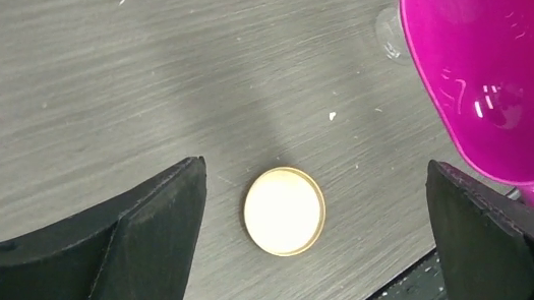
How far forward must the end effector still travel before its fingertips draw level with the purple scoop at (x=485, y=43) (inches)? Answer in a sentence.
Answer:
To be level with the purple scoop at (x=485, y=43), the gripper must still advance 2.5 in.
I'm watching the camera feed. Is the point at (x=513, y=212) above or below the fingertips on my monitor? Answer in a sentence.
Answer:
The point at (x=513, y=212) appears below the fingertips in the photo.
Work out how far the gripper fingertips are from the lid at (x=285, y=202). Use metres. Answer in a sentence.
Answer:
The separation between the fingertips and the lid at (x=285, y=202) measures 0.302 m.
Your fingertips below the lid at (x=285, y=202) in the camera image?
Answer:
No.
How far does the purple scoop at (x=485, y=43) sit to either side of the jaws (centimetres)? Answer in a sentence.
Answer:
The arm's lateral step to align the jaws with the purple scoop at (x=485, y=43) is 7.4 cm to the right.
